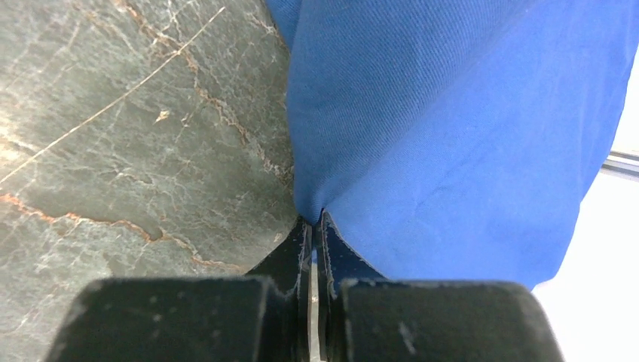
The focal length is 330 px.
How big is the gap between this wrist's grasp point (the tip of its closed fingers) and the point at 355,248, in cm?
3.6

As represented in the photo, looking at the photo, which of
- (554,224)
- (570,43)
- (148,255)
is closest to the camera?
(148,255)

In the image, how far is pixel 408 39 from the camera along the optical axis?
0.371ft

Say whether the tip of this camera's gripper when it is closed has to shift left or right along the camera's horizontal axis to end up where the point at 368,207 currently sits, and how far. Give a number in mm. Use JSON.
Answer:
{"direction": "right", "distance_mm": 27}

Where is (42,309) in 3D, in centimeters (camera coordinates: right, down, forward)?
(-8.8, 4.1, 10.3)

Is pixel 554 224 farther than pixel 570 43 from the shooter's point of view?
Yes

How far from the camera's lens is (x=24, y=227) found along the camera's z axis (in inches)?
3.66

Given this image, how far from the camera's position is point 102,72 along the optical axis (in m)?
0.09

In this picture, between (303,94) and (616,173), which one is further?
(616,173)

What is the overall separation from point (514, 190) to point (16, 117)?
0.953ft

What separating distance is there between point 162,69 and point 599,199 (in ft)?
1.84

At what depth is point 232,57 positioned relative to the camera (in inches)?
4.36

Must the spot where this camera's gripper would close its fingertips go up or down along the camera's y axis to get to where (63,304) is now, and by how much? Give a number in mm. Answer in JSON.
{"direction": "down", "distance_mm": 23}

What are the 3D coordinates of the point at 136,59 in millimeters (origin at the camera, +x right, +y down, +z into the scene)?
(-53, -36, 95)

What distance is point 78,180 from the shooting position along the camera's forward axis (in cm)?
9.7

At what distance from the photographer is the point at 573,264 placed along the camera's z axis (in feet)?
1.32

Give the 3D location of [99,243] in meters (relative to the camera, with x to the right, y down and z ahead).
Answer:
(-0.071, 0.020, 0.106)

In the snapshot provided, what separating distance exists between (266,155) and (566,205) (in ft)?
1.15

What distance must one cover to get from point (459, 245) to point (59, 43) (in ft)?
0.81

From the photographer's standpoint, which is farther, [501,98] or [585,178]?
[585,178]

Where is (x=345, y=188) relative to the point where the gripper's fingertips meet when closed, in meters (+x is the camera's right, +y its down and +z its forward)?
(0.014, -0.014, -0.002)

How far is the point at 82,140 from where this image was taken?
0.308ft

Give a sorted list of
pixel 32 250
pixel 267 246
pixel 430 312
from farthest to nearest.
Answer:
pixel 267 246
pixel 32 250
pixel 430 312

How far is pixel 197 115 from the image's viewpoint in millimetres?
110

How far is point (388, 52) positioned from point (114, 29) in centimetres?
8.5

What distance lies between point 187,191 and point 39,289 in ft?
0.17

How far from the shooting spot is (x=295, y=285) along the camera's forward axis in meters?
0.07
